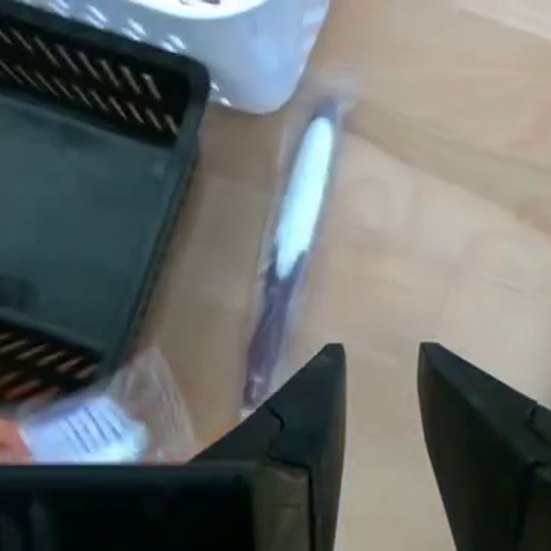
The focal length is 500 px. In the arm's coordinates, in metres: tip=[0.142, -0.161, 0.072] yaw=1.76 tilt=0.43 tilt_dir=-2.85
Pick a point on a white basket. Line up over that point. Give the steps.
White basket: pixel (248, 37)
Spot straight below the gripper: (369, 340)
Gap right in the image ≈ -0.029 m
Gap up in the image ≈ 0.072 m
Image right, in the arm's axes = (cos(yaw), sin(yaw)) = (cos(1.76), sin(1.76)) = (-0.188, 0.982)
Image up, in the arm's axes = (-sin(yaw), cos(yaw)) = (-0.982, -0.188)
Move = gap right × image right + gap up × image up = -0.029 × (-0.188, 0.982) + 0.072 × (-0.982, -0.188) = (-0.065, -0.042) m
Target = tip + move = (0.142, -0.161) + (-0.065, -0.042) = (0.077, -0.203) m
Distance to move = √((-0.065)² + (-0.042)²) = 0.077 m
Lined up before the move (within 0.02 m)? 0.077 ≥ 0.02, so no
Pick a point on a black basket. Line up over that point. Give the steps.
Black basket: pixel (20, 117)
Spot straight below the gripper: (369, 340)
Gap right in the image ≈ -0.132 m
Gap up in the image ≈ 0.084 m
Image right, in the arm's axes = (cos(yaw), sin(yaw)) = (cos(1.76), sin(1.76)) = (-0.188, 0.982)
Image up, in the arm's axes = (-sin(yaw), cos(yaw)) = (-0.982, -0.188)
Move = gap right × image right + gap up × image up = -0.132 × (-0.188, 0.982) + 0.084 × (-0.982, -0.188) = (-0.058, -0.145) m
Target = tip + move = (0.142, -0.161) + (-0.058, -0.145) = (0.084, -0.306) m
Distance to move = √((-0.058)² + (-0.145)²) = 0.156 m
Lined up before the move (within 0.02 m)? 0.156 ≥ 0.02, so no
